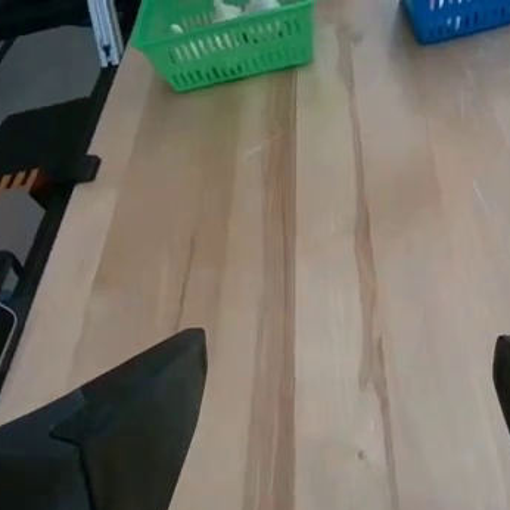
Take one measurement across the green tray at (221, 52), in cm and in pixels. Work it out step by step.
True span ≈ 14.2 cm
Opposite edges: (133, 45), (311, 45)
Apparent span = 311 - 133 = 178 px
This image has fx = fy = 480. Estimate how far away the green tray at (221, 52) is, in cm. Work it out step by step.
Distance from the camera = focal length × true span / apparent span = 480 × 14.2 / 178 = 38.3 cm
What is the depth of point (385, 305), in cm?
26.5
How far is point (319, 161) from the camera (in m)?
0.34
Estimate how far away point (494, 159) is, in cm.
30.5
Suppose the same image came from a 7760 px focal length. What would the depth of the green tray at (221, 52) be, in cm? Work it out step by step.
Distance from the camera = focal length × true span / apparent span = 7760 × 14.2 / 178 = 619.1 cm
